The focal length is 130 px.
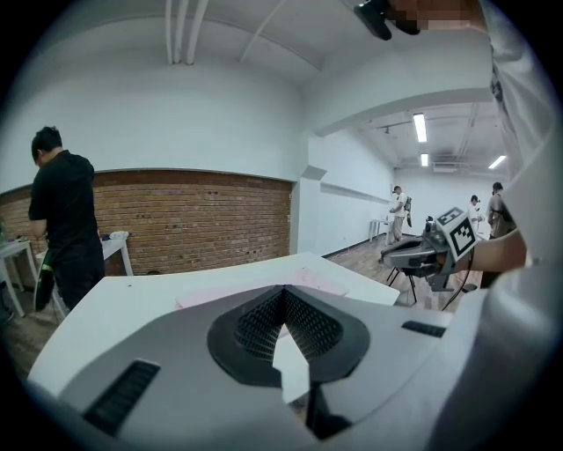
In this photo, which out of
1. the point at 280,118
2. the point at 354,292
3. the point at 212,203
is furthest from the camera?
the point at 280,118

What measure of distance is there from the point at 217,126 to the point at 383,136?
4.105m

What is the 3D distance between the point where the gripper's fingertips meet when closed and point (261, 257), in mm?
1810

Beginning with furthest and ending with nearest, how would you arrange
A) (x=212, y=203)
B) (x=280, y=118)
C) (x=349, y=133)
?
(x=349, y=133) → (x=280, y=118) → (x=212, y=203)

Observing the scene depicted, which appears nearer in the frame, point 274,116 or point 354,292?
point 354,292

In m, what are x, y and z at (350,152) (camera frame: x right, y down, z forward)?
(1.556, -1.576, 2.628)

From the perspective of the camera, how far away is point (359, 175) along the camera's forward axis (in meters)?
2.914

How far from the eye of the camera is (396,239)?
10.936ft

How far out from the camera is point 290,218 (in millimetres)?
2028

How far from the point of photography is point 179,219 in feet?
3.977

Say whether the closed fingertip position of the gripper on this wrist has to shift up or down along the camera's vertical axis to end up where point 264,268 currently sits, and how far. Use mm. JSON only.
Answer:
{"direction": "down", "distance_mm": 177}

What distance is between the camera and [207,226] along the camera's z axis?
4.550ft

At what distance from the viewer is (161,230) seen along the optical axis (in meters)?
1.110

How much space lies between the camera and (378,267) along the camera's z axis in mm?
2186

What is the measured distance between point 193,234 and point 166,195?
506 mm

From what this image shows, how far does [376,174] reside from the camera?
11.812 feet

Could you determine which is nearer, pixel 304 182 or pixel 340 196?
pixel 304 182

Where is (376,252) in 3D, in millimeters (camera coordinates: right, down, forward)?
(2474, 789, 2997)

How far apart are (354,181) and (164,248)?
358.3 centimetres

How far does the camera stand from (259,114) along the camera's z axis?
139.4 centimetres

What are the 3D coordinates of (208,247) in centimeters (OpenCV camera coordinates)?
(-85.1, 30.1, 142.2)

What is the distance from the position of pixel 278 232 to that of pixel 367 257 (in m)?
2.215

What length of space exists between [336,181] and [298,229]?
130.3 centimetres

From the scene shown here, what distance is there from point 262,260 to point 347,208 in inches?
89.21

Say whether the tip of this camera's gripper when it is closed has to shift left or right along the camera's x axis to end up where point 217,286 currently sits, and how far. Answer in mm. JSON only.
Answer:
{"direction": "left", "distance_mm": 254}

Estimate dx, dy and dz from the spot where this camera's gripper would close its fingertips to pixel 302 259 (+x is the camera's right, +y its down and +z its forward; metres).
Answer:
(0.114, 0.173, 0.674)
